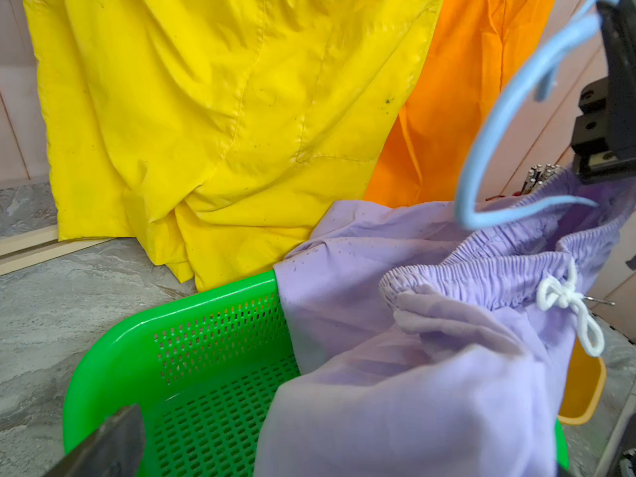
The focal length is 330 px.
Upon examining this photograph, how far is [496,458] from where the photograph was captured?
7.6 centimetres

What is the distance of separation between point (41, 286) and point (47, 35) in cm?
26.4

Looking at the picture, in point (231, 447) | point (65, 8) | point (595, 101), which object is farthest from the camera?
point (65, 8)

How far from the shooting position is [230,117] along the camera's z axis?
14.32 inches

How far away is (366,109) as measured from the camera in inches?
13.64

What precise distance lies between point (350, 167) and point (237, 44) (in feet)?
0.597

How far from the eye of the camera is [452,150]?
18.61 inches

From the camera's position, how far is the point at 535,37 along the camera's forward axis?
0.398 meters

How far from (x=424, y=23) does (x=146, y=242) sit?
37.0 centimetres

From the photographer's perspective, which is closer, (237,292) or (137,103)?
(237,292)

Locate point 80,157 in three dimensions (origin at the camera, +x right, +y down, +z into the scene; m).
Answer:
(-0.288, -0.092, 0.383)

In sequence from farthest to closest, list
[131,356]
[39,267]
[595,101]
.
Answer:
[39,267] → [131,356] → [595,101]

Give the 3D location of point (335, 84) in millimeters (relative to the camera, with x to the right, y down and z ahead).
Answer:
(16, -138, 313)

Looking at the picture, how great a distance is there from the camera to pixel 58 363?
0.325m

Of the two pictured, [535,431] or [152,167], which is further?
[152,167]

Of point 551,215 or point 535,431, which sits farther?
point 551,215

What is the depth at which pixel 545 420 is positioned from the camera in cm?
7.9

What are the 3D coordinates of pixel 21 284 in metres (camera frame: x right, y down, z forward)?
(-0.347, 0.050, 0.371)

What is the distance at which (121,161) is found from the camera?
15.56 inches

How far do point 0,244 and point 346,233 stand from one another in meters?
0.393

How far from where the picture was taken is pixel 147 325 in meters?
0.277

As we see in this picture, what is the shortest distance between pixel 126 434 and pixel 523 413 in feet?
0.319

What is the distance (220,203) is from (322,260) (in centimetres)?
14.1
